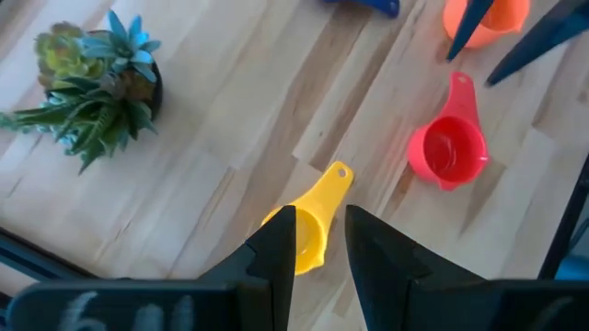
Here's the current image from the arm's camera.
Operator: Looking at this photo, is the point at (224, 233) or the point at (561, 151) farther from where the picture was taken?
Robot: The point at (561, 151).
Operator: Give me the direct distance from the point at (502, 210) to the point at (224, 233). Use millimetres.
Robot: Around 358 millimeters, point to point.
Operator: What's the distance between the point at (267, 78) and the point at (405, 128) (millimetres)?
Robot: It comes to 185 millimeters.
Operator: Are the camera and the point at (405, 128) separated by more than 830 millimeters? (Y/N)
Robot: N.
Operator: How far away from the viewer does the point at (113, 208) sit (millimetres)?
Robot: Approximately 326 millimeters.
